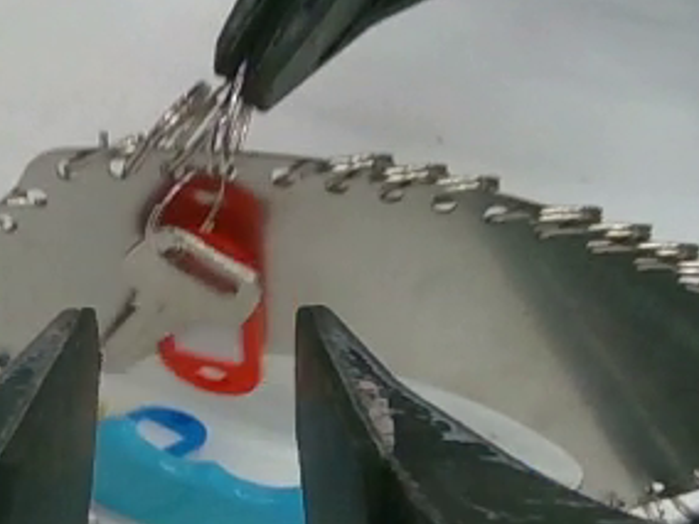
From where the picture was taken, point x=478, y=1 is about 17.3 inches away.
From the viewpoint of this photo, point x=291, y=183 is 6.7 inches away.
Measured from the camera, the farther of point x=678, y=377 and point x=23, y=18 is point x=23, y=18.
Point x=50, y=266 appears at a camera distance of 7.1 inches.
